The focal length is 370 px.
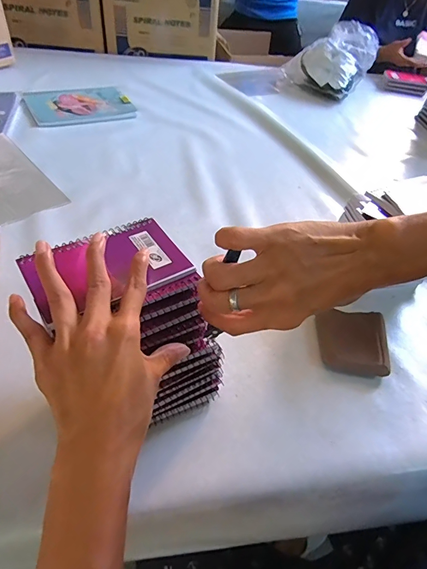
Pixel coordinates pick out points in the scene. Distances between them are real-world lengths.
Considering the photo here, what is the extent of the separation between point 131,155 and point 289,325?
0.620 m

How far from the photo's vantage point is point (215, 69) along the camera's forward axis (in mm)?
1174

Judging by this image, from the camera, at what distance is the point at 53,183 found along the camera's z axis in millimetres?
667

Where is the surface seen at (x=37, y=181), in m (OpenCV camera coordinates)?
(-0.296, -0.173, 0.640)

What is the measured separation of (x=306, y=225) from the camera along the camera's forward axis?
0.850 feet

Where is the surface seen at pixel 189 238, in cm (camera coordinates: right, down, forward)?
(-3.7, -7.4, 59.9)

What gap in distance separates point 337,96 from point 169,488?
1.107 m

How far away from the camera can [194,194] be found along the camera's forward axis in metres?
0.685

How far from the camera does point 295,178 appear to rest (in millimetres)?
763

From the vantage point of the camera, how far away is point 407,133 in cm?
99.0

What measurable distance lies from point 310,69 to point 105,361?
1145 millimetres

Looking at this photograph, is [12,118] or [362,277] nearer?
[362,277]

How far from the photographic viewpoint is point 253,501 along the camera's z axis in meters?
0.349

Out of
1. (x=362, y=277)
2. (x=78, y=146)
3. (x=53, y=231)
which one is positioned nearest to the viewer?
(x=362, y=277)

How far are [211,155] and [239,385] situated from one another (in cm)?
54.0

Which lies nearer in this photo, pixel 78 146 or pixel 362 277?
pixel 362 277

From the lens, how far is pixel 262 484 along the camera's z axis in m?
0.353

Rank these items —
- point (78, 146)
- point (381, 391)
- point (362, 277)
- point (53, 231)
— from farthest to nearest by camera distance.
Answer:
point (78, 146) > point (53, 231) > point (381, 391) > point (362, 277)

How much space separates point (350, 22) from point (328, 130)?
0.457m

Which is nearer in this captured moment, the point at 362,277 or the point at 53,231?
the point at 362,277

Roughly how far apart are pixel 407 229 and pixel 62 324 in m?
0.250

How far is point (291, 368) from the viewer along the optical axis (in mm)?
446

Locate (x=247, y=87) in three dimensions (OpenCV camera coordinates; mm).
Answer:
(106, -608, 1138)
